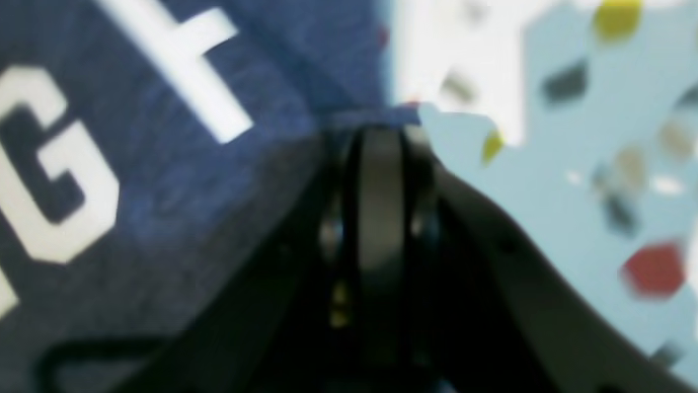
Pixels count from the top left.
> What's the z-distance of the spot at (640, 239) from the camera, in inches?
4.9 in
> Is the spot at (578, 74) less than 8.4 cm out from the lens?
Nope
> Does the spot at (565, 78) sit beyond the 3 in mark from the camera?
Yep
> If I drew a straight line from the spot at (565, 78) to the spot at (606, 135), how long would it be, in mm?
17 mm
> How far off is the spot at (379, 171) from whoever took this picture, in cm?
9.4 cm
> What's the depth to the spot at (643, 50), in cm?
12.4 cm
